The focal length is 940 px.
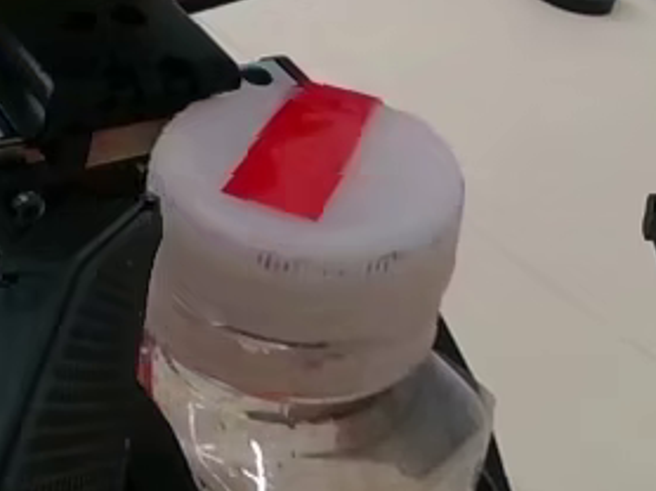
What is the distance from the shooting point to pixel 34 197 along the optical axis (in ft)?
0.464

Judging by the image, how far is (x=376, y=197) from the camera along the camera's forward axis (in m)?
0.120

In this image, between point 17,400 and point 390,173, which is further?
point 390,173

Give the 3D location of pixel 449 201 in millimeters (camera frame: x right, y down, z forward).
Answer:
(16, -6, 121)

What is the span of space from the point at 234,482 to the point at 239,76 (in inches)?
2.70

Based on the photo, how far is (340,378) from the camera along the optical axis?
12.3 centimetres

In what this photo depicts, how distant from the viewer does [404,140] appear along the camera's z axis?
130 millimetres

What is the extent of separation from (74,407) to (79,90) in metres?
0.081

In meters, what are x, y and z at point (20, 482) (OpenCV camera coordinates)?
(-0.020, 0.015, 0.063)

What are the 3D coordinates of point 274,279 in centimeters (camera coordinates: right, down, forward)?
(-0.6, 0.4, 11.2)

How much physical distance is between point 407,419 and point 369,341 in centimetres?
2.0

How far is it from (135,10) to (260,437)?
8.0 cm

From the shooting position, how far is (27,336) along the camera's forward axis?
0.071 metres

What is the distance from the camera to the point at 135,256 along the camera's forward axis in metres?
0.091

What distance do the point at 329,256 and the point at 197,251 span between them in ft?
0.054

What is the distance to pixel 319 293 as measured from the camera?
0.113m

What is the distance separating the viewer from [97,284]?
7.9 cm

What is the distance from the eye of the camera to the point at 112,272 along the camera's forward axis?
0.274 ft
